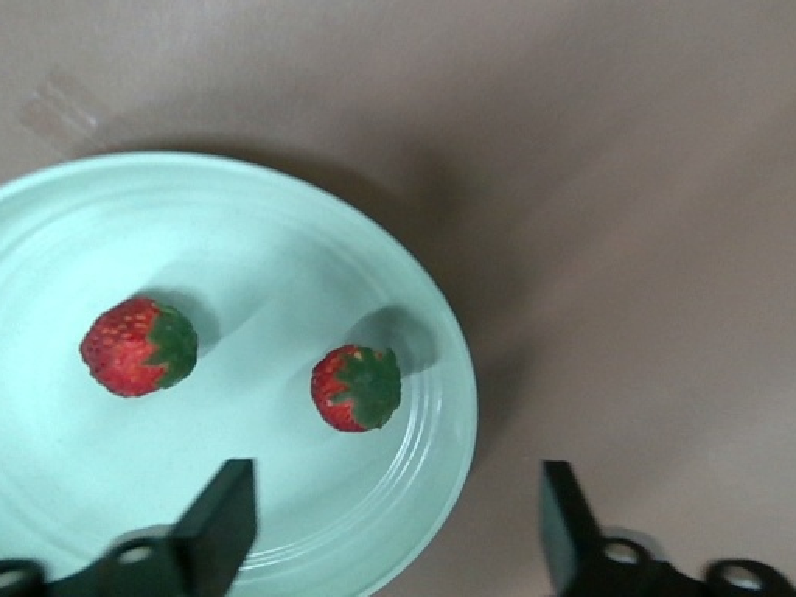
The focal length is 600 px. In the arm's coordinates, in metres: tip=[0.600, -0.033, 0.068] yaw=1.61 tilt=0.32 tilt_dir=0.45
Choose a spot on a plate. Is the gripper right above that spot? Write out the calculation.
Plate: pixel (28, 499)
Where the gripper would land: (388, 389)
Error right in the image ≈ -0.134 m
Error up in the image ≈ -0.042 m
Image right, in the arm's axes = (cos(yaw), sin(yaw)) = (cos(1.61), sin(1.61)) = (-0.039, 0.999)
Image up, in the arm's axes = (-sin(yaw), cos(yaw)) = (-0.999, -0.039)
Move = error right * image right + error up * image up = -0.134 * (-0.039, 0.999) + (-0.042) * (-0.999, -0.039) = (0.047, -0.132) m
New position = tip + move = (0.600, -0.033) + (0.047, -0.132) = (0.647, -0.165) m
Distance to move = sqrt(0.047^2 + (-0.132)^2) = 0.140 m
Lined up (within 0.02 m)? 0.140 >= 0.02, so no
